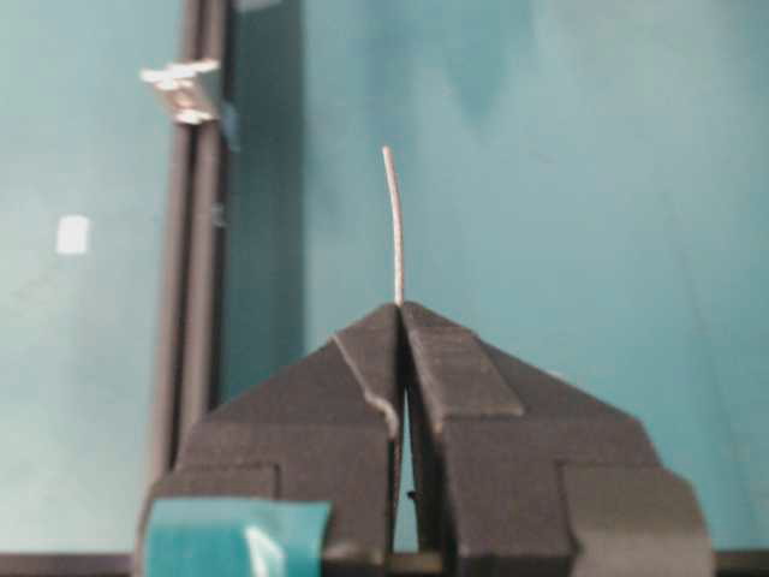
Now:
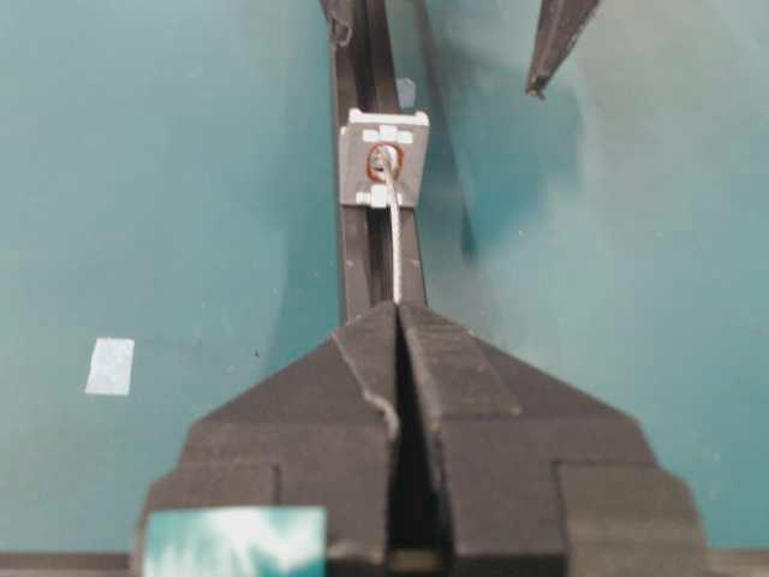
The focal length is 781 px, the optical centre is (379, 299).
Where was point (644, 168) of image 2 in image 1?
[459, 32]
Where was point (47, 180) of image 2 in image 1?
[35, 111]
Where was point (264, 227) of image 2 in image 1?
[168, 127]
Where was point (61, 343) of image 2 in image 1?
[46, 223]
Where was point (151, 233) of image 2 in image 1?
[97, 142]
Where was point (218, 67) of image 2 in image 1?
out of view
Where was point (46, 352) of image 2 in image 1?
[38, 230]
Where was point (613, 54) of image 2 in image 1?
out of view
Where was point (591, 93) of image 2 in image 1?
out of view
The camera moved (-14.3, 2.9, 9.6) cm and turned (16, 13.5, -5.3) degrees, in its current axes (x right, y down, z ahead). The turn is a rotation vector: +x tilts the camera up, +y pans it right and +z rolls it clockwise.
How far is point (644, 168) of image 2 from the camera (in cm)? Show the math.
In image 1: (459, 32)
Lens distortion: small
Without the rotation = (459, 32) rotated by (-16, -13.5, 5.3) degrees = (287, 260)
Shift in x = 287 - 644 = -357 px
Pixels from centre = 287 - 379 = -92 px
Depth = (focal length * move right - pixels from centre * move ahead) / shift = (781 * (-14.3) - (-92) * 9.6) / (-357) = (-11168.3 - (-883.2)) / (-357) = -10285.1 / (-357) = 28.8 cm
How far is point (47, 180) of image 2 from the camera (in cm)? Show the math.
In image 1: (35, 111)
Lens distortion: small
Without the rotation = (35, 111) rotated by (-16, -13.5, 5.3) degrees = (-186, 280)
Shift in x = -186 - 47 = -233 px
Pixels from centre = -186 - 379 = -565 px
Depth = (focal length * move right - pixels from centre * move ahead) / shift = (781 * (-14.3) - (-565) * 9.6) / (-233) = (-11168.3 - (-5424)) / (-233) = -5744.3 / (-233) = 24.7 cm
